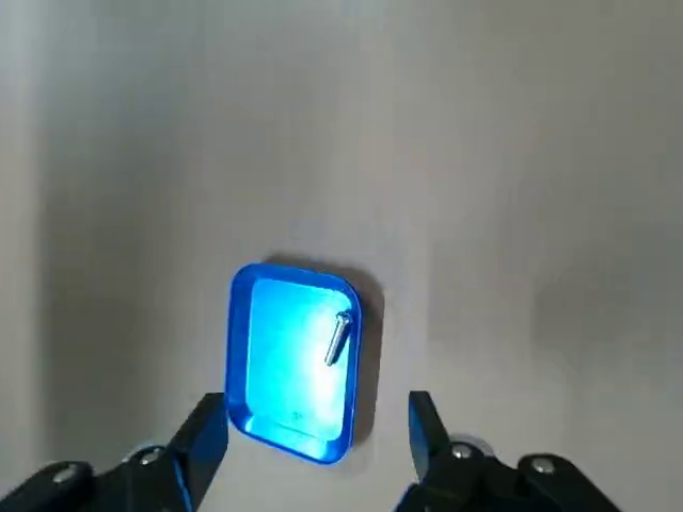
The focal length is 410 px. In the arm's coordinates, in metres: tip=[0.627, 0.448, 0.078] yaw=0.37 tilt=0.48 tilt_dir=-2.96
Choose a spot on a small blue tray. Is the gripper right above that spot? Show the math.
Small blue tray: at (280, 363)
Where the gripper would land: (392, 354)
Error right in the image ~ -0.070 m
Error up in the image ~ -0.012 m
Image right, in the arm's axes = (cos(yaw), sin(yaw)) = (cos(0.37), sin(0.37)) = (0.932, 0.362)
Image up, in the arm's axes = (-sin(yaw), cos(yaw)) = (-0.362, 0.932)
Move = error right * image right + error up * image up = -0.070 * (0.932, 0.362) + (-0.012) * (-0.362, 0.932) = (-0.061, -0.037) m
New position = tip + move = (0.627, 0.448) + (-0.061, -0.037) = (0.566, 0.411) m
Length of the move = sqrt((-0.061)**2 + (-0.037)**2) = 0.071 m
Lined up (within 0.02 m)? 0.071 >= 0.02, so no
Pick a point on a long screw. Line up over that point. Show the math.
Long screw: at (338, 338)
Where the gripper would land: (392, 354)
Error right in the image ~ -0.027 m
Error up in the image ~ 0.008 m
Image right, in the arm's axes = (cos(yaw), sin(yaw)) = (cos(0.37), sin(0.37)) = (0.932, 0.362)
Image up, in the arm's axes = (-sin(yaw), cos(yaw)) = (-0.362, 0.932)
Move = error right * image right + error up * image up = -0.027 * (0.932, 0.362) + 0.008 * (-0.362, 0.932) = (-0.028, -0.002) m
New position = tip + move = (0.627, 0.448) + (-0.028, -0.002) = (0.599, 0.446) m
Length of the move = sqrt((-0.028)**2 + (-0.002)**2) = 0.028 m
Lined up before moving (within 0.02 m)? 0.028 >= 0.02, so no
